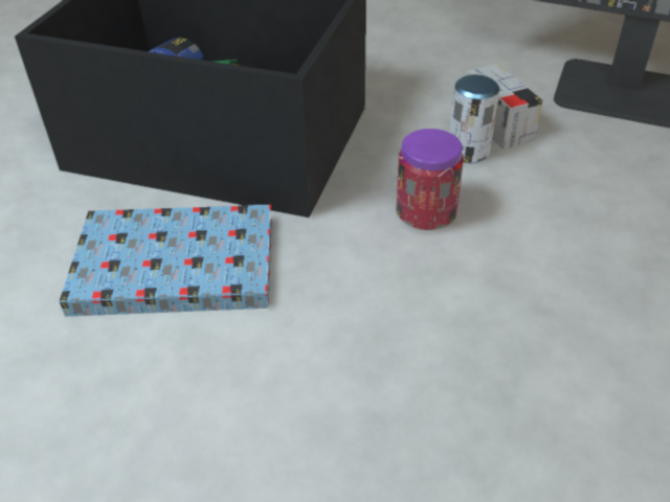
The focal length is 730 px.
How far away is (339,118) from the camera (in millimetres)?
1100

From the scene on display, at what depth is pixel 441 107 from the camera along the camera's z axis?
4.107 ft

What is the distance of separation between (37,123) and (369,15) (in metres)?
0.688

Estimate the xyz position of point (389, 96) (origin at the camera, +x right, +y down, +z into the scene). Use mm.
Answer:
(96, -270, 1278)

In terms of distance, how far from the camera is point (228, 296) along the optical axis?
899mm

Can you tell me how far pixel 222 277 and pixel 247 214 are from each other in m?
0.122

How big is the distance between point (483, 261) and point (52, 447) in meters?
0.562

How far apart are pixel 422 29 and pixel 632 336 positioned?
82.5 centimetres

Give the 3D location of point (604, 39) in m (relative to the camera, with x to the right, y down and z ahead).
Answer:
(0.532, -0.418, 1.428)

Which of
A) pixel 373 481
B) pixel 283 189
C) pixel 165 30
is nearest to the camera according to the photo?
pixel 373 481

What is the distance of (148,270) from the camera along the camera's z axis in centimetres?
93.0

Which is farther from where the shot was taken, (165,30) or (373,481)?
(165,30)

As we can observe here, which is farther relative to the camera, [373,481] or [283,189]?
[283,189]

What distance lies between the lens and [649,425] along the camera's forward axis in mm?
781

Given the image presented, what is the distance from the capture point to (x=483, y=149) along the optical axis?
1.113 metres

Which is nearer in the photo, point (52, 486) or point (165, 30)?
point (52, 486)

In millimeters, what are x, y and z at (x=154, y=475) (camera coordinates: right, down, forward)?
(-183, 228, 751)

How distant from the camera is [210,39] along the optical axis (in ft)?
4.060

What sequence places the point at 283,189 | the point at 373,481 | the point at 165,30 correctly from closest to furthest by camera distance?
the point at 373,481, the point at 283,189, the point at 165,30

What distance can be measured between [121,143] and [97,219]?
12.1 centimetres

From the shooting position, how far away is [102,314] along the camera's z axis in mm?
912

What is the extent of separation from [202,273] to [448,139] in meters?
0.367

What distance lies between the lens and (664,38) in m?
1.429
